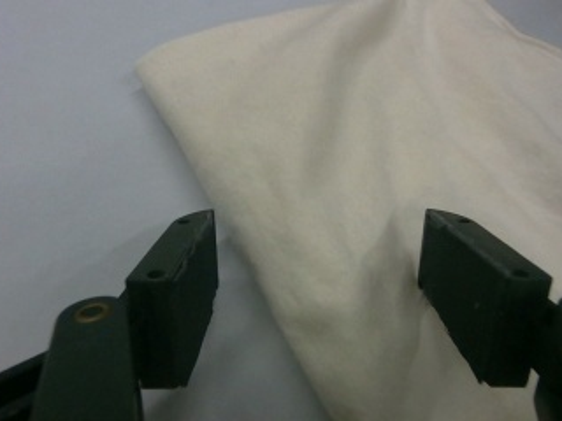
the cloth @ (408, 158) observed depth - 110 mm.
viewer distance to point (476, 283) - 69 mm.
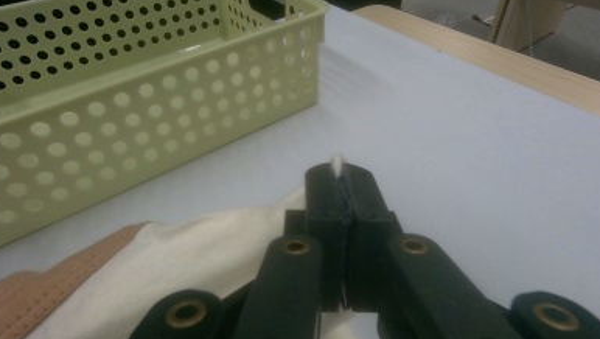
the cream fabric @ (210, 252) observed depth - 201 mm.
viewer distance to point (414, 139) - 263 mm.
